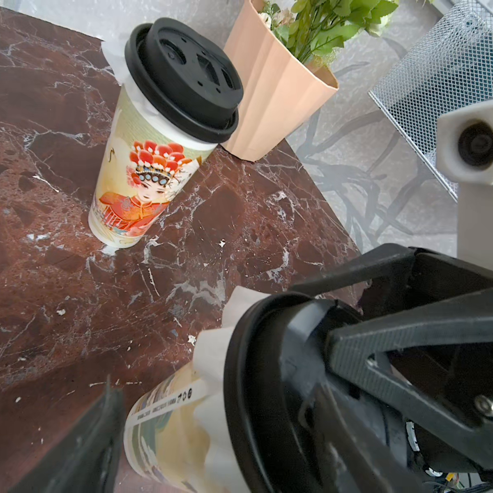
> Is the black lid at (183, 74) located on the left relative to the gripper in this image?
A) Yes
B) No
A
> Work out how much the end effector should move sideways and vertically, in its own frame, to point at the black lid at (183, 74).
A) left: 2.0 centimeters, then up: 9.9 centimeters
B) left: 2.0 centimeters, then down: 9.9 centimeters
A
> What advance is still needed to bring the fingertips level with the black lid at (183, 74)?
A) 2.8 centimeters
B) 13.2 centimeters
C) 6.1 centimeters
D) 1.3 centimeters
B
